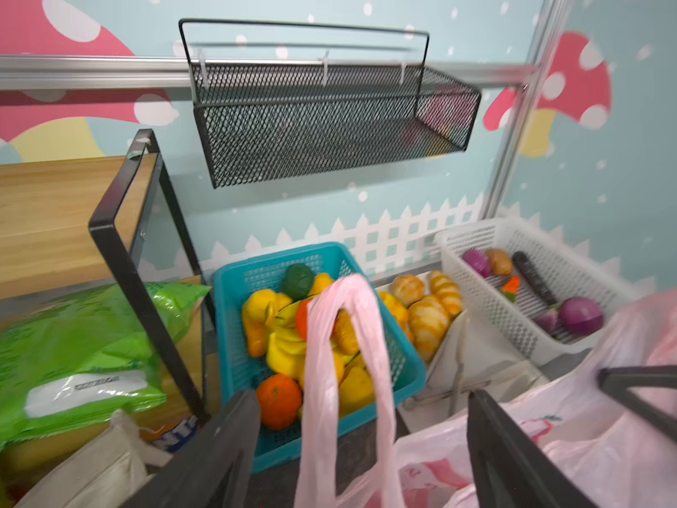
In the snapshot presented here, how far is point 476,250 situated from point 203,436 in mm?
715

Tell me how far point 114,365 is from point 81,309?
85 millimetres

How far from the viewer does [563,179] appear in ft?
1.924

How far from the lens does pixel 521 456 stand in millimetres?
63

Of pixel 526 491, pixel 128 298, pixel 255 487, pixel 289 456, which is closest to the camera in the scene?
pixel 526 491

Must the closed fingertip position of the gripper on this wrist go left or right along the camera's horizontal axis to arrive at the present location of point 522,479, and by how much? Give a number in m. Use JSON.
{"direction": "right", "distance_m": 0.034}

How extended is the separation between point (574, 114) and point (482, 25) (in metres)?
0.257

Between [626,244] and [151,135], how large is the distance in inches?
31.18

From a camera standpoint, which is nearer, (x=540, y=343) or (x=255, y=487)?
(x=255, y=487)

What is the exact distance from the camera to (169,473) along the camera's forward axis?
6.7 centimetres

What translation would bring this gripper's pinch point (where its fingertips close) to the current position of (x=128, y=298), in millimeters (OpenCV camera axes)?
(-148, -20, 111)

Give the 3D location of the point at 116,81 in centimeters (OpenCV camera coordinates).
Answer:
(-26.5, -19.5, 36.1)

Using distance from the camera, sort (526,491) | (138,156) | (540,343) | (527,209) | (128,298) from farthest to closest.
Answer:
(527,209) > (540,343) > (138,156) > (128,298) > (526,491)

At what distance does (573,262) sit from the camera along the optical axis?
59.2cm

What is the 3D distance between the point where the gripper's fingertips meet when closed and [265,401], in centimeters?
37.1

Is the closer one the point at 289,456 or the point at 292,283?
the point at 289,456

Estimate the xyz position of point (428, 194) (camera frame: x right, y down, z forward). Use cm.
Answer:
(22.7, -13.8, 68.2)

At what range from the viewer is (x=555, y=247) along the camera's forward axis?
0.626 metres

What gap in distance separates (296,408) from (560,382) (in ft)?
1.116

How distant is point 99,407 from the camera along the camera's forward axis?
0.214 metres

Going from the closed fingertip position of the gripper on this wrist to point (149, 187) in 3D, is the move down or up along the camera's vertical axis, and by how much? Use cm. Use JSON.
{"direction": "up", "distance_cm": 10.5}

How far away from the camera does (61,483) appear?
18.7 cm

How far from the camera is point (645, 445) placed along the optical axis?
0.624ft

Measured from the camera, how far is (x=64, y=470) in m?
0.188

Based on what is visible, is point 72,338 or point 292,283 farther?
point 292,283

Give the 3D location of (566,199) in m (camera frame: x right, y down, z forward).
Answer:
(0.512, -0.115, 0.590)

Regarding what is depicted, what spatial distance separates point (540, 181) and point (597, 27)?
0.284 meters
